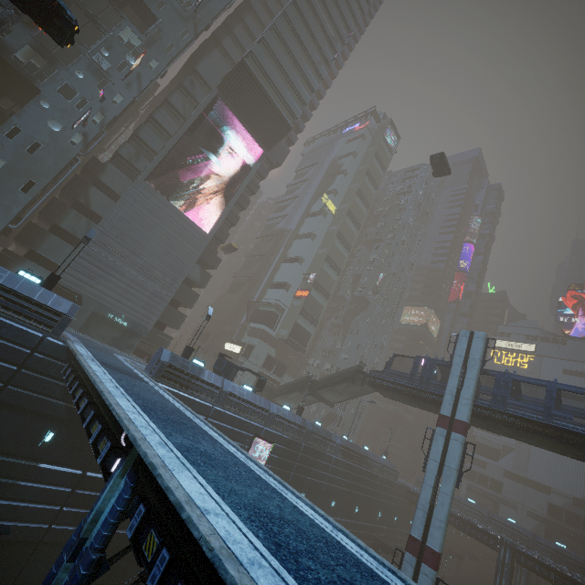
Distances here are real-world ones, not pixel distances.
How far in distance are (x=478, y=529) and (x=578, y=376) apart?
5684 centimetres

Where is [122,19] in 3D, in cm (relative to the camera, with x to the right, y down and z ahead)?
(-1686, -2698, 2892)

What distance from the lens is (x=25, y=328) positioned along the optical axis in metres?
15.4

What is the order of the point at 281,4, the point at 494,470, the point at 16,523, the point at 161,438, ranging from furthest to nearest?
the point at 494,470 > the point at 281,4 > the point at 16,523 > the point at 161,438

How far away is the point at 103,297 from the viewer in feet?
89.2

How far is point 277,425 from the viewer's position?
28281 millimetres

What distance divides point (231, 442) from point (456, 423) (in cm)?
2042

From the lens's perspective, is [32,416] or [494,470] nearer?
[32,416]

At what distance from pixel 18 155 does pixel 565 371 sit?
353 ft

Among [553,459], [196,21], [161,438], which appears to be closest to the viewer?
[161,438]

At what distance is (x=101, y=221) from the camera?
26.8 meters

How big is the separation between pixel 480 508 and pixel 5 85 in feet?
277

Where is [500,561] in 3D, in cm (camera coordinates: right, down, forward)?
(2544, 3293, 3578)

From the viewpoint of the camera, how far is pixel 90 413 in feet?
34.7

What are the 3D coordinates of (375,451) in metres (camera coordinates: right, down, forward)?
(20.89, 40.05, 73.88)

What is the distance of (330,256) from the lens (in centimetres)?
5775

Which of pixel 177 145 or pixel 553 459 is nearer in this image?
pixel 177 145

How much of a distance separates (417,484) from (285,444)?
45.0 meters

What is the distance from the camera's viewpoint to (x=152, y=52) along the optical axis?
30734mm

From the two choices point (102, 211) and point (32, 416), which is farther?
point (102, 211)

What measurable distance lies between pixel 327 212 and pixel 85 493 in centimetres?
5546

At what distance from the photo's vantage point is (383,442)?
73.1 meters

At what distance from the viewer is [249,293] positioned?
197 ft
